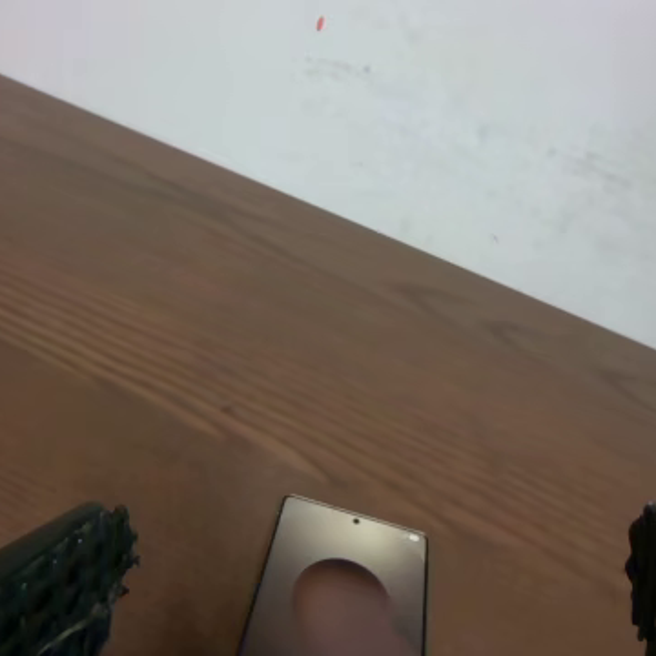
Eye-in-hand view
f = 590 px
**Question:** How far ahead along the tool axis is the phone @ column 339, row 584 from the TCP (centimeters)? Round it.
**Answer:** 12 centimetres

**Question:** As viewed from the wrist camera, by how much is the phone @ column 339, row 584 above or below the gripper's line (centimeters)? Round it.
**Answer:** down 15 centimetres

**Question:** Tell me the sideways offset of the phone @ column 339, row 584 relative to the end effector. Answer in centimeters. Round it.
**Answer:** left 2 centimetres

